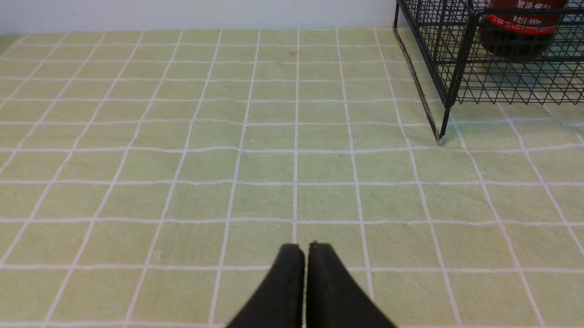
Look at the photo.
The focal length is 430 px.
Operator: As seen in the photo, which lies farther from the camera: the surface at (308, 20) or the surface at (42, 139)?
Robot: In terms of distance to the camera, between the surface at (308, 20) and the surface at (42, 139) the larger belongs to the surface at (308, 20).
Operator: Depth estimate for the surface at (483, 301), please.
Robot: In camera coordinates, the surface at (483, 301) has a depth of 0.260 m.
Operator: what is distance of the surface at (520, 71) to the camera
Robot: The distance from the camera to the surface at (520, 71) comes out to 0.463 m.
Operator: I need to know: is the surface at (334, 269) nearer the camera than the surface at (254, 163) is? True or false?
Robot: true
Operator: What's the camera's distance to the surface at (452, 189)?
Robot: In camera coordinates, the surface at (452, 189) has a depth of 0.332 m.
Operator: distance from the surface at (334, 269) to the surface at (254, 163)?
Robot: Straight-line distance, the surface at (334, 269) to the surface at (254, 163): 0.261 m.
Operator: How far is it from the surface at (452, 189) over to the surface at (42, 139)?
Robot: The vector from the surface at (452, 189) to the surface at (42, 139) has a length of 0.342 m.
